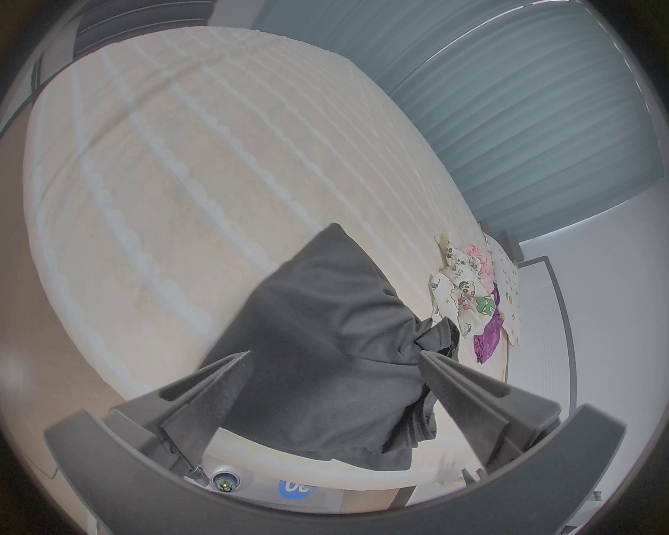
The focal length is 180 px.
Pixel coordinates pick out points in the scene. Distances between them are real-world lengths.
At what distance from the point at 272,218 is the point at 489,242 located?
4.809 feet

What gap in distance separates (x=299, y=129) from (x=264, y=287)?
26.2cm

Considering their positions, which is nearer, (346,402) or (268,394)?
(268,394)

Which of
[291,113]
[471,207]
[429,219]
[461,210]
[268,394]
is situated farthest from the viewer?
[471,207]

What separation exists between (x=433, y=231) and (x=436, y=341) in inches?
12.99

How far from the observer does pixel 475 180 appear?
114.4cm

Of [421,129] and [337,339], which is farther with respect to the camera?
[421,129]

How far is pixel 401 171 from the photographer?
17.02 inches

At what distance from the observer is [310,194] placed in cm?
22.4

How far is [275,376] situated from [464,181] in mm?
1750

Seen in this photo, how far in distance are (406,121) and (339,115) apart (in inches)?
29.58

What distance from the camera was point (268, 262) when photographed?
16.8 centimetres

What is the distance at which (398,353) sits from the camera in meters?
0.20

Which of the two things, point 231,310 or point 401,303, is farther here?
point 401,303

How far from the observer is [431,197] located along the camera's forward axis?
52.3cm

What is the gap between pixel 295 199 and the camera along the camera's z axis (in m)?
0.21

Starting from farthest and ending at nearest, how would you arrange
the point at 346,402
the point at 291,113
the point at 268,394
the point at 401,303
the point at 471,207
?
the point at 471,207, the point at 291,113, the point at 401,303, the point at 346,402, the point at 268,394

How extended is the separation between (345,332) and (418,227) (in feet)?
1.06

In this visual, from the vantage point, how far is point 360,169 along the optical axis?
312 mm

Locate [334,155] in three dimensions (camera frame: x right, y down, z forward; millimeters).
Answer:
(2, -191, 278)

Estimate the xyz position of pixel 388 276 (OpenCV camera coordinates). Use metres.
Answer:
(0.084, 0.013, 0.271)

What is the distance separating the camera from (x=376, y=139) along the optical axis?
16.10 inches

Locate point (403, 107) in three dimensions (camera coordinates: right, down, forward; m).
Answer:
(0.532, -1.219, 1.040)
